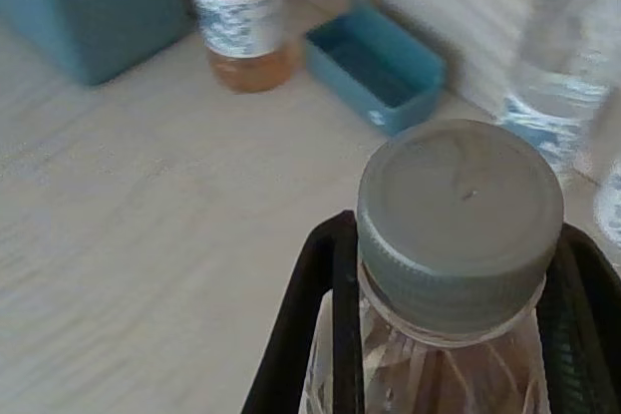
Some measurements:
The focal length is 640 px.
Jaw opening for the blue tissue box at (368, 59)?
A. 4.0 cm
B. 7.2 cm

B

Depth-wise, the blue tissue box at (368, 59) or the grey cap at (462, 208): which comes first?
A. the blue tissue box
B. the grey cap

B

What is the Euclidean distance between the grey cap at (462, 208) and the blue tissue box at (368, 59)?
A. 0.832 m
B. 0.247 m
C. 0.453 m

C

